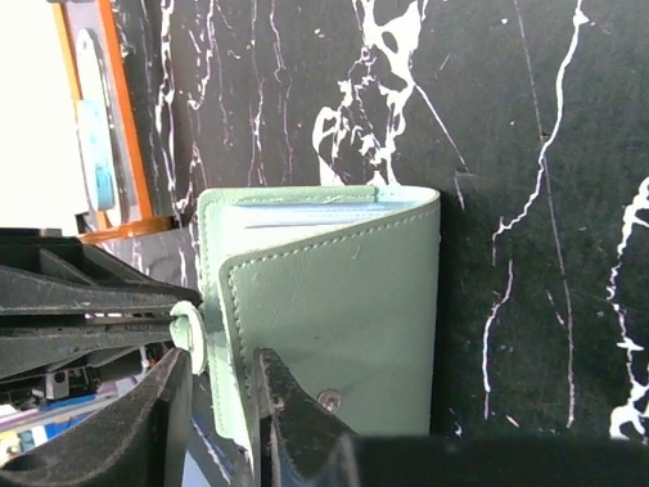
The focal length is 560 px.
<question>Forward gap along the gripper's pointing direction between gripper tips and the card holder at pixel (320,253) (centimetres)?</question>
<answer>2.8</answer>
<question>how much left or right till im lined up with the card holder
Measure in centimetres.</question>
<answer>right by 2.9</answer>
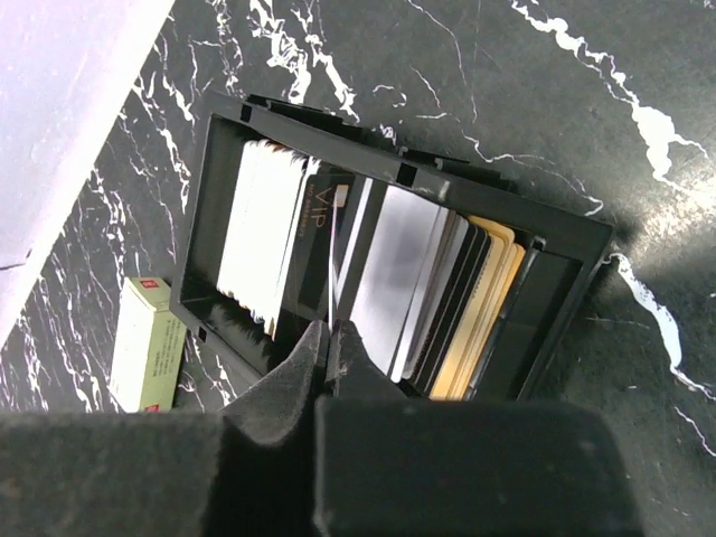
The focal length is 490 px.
<question>Forward gap along the gripper's pointing direction between gripper tips and the card holder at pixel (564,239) (centimetres)?</question>
<answer>3.1</answer>
<question>how much left or right till im lined up with the card holder
Measure in centimetres.</question>
<answer>right by 7.9</answer>
